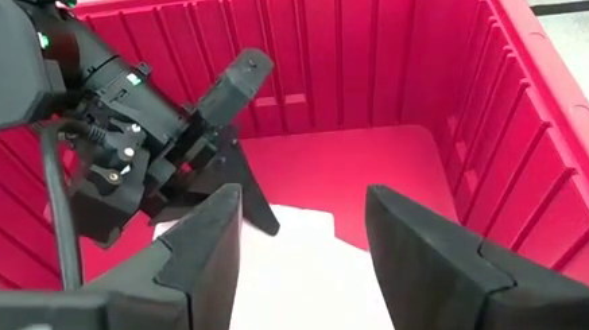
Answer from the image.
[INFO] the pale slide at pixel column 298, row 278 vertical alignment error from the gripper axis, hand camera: 16.5 centimetres down.
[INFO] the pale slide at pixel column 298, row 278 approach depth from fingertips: 17.1 centimetres.
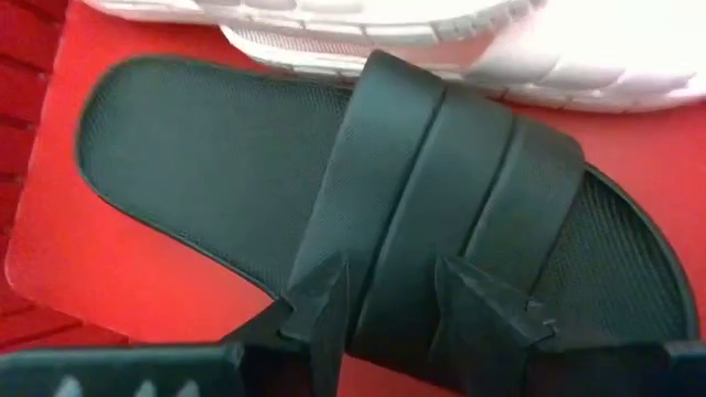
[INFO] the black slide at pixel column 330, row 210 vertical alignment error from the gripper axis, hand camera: 1.7 centimetres up.
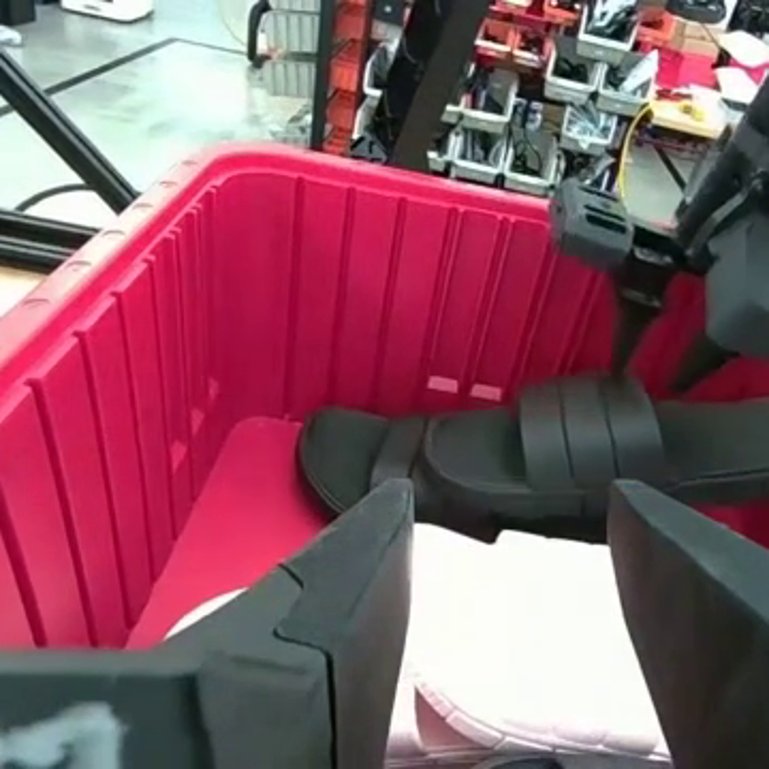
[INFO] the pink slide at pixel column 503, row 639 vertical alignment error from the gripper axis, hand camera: 15.5 centimetres down.
